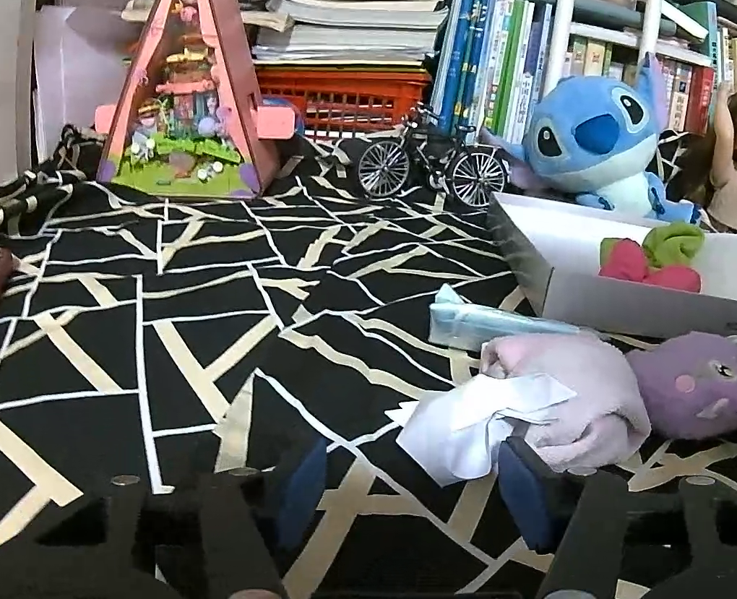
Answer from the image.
distant one of the surface at (207, 32), the surface at (378, 329): surface at (207, 32)
closest between the surface at (730, 519) and the surface at (321, 211): surface at (730, 519)
the surface at (464, 518) camera range (cm): 17.1
